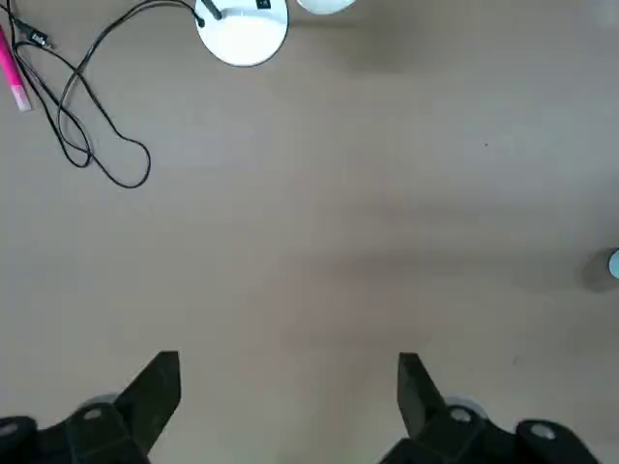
(1) Along the viewing direction, how far away is pixel [373, 57] in centimetres? Use a full sentence.
Solution: Pixel [373, 57] lies at roughly 59.3 cm from the camera.
(2) What distance separates pixel [191, 68] from pixel [373, 57] in centimetres? Use a full sentence.
Solution: Pixel [191, 68] and pixel [373, 57] are 28.7 cm apart.
(3) What's the depth to pixel [278, 183] in centimetres? Use a full sentence.
Solution: From where the picture was taken, pixel [278, 183] is about 62.2 cm away.
